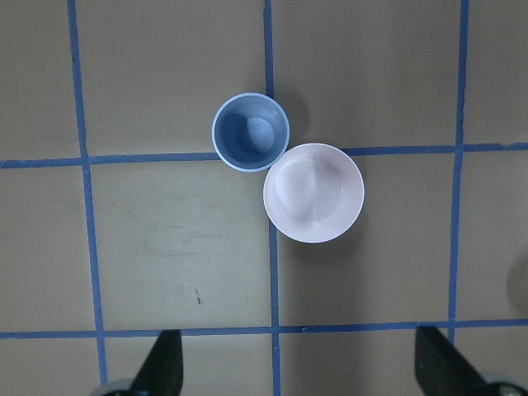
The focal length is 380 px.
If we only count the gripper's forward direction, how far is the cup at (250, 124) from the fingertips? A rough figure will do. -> 0.34 m
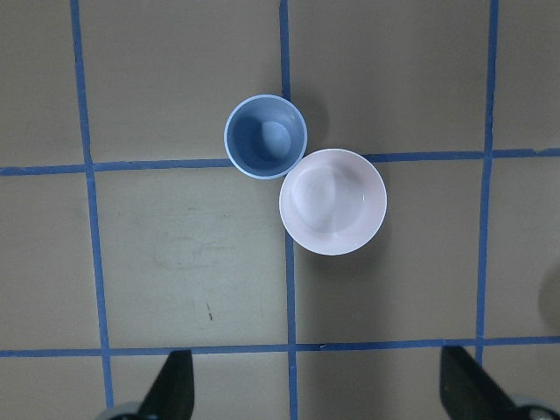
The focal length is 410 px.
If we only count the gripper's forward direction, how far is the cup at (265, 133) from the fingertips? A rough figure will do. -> 0.34 m
